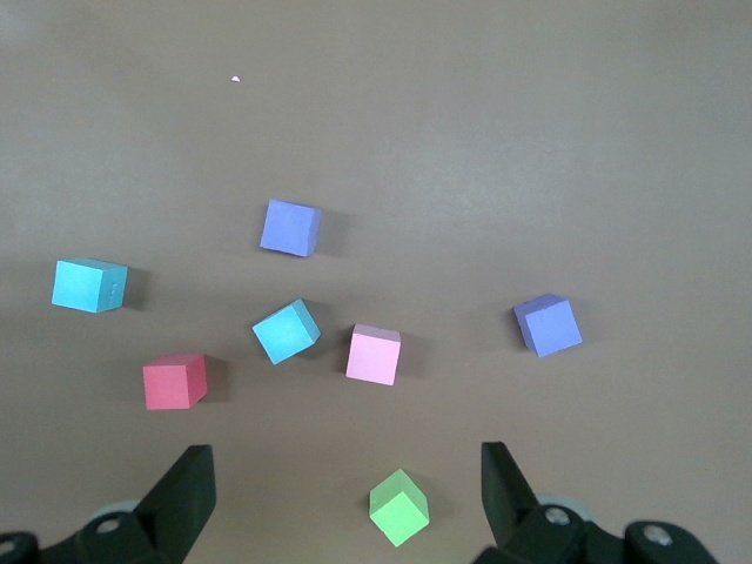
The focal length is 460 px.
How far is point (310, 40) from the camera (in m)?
0.596
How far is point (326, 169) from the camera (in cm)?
61.7
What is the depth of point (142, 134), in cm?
61.9
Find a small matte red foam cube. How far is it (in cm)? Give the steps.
Position in the image: (176, 376)
Edges: (174, 355), (176, 408)
Size in pixels = √((176 - 174)² + (408 - 355)²) = 53 px
Actual size ≈ 7.2 cm
Distance from the camera = focal length · actual size / size in pixels = 460 · 7.2 / 53 = 62.5 cm
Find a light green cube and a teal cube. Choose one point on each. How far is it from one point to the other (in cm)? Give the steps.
Light green cube: pixel (397, 510), depth ≈ 61.7 cm
Teal cube: pixel (89, 284), depth ≈ 58.9 cm
Offset across the image ≈ 50.7 cm
Depth offset = 61.7 - 58.9 = 2.8 cm
Straight-line distance = √(offset across the image² + depth offset²) = √(50.7² + 2.8²) = 50.8 cm
